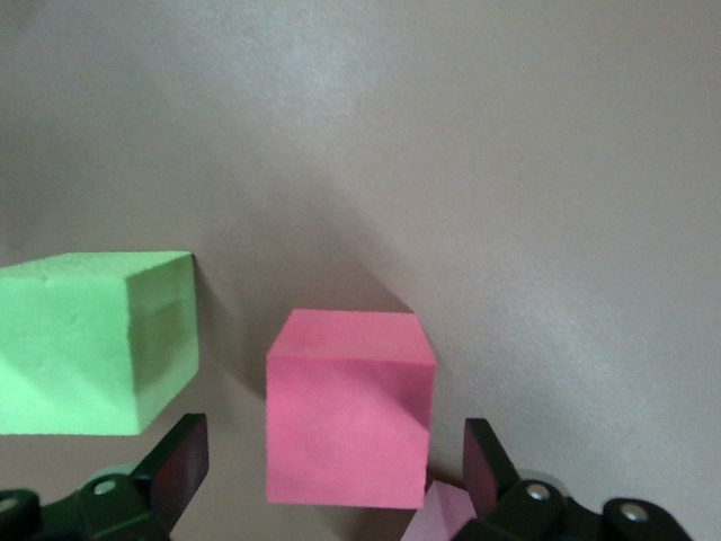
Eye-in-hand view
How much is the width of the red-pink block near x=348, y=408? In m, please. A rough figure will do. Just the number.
0.06
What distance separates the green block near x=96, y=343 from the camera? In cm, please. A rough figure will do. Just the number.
15
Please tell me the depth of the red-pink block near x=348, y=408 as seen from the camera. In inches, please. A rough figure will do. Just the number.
6
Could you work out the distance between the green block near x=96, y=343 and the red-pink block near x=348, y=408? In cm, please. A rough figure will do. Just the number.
9
